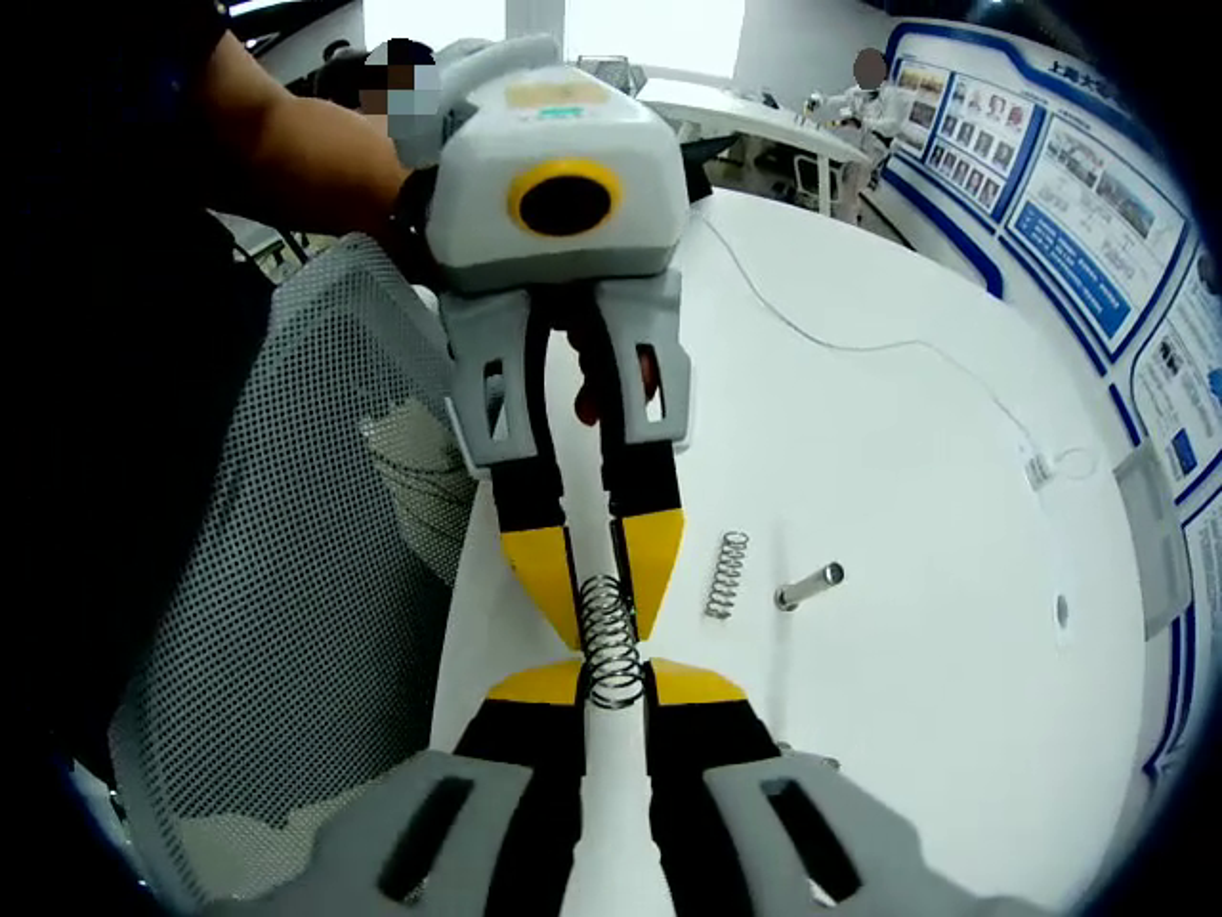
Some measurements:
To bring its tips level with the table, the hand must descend 9 cm.
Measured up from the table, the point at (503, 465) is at 12 cm.
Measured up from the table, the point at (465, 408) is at 13 cm.
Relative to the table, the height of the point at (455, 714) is 0 cm.
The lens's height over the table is 23 cm.
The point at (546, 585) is 10 cm above the table.
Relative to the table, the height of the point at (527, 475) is 12 cm.
